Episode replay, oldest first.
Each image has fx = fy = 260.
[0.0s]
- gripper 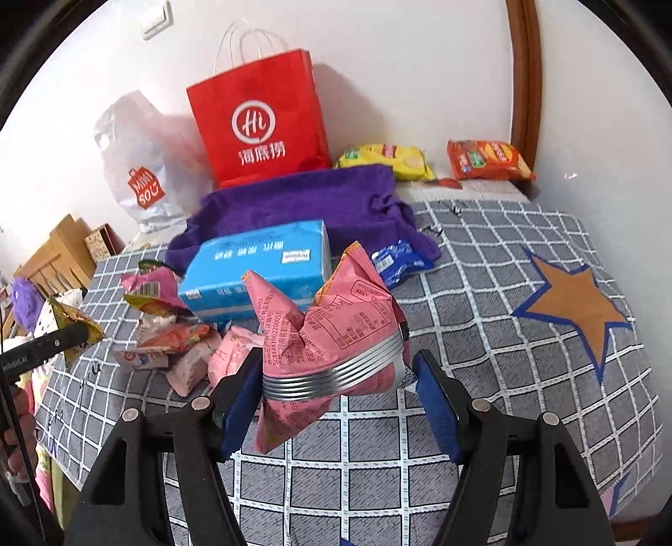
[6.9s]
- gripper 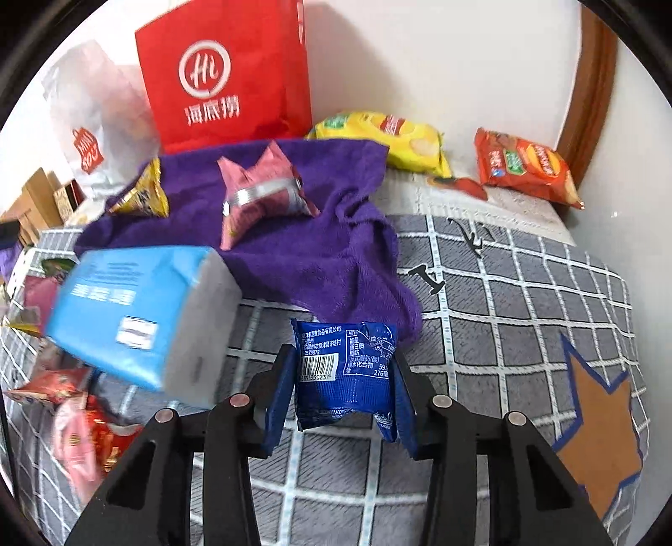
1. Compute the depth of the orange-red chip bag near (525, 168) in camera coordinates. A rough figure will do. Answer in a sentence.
The photo places the orange-red chip bag near (525, 168) at a depth of 27 cm.
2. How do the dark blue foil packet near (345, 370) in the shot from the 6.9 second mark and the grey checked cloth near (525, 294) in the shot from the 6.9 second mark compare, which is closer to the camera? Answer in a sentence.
Between the grey checked cloth near (525, 294) in the shot from the 6.9 second mark and the dark blue foil packet near (345, 370) in the shot from the 6.9 second mark, the nearer to the camera turns out to be the dark blue foil packet.
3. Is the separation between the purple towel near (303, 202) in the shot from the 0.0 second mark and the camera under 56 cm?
Yes
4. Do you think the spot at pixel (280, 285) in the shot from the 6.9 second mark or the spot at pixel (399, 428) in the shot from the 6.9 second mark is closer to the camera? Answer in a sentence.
Of the spot at pixel (280, 285) in the shot from the 6.9 second mark and the spot at pixel (399, 428) in the shot from the 6.9 second mark, the one in front from the camera's view is the spot at pixel (399, 428) in the shot from the 6.9 second mark.
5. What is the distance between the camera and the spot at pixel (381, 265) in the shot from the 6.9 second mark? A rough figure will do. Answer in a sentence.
From where the picture was taken, the spot at pixel (381, 265) in the shot from the 6.9 second mark is about 16 cm away.
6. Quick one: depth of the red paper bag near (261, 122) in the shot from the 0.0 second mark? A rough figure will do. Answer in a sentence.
The red paper bag near (261, 122) in the shot from the 0.0 second mark is at a depth of 38 cm.
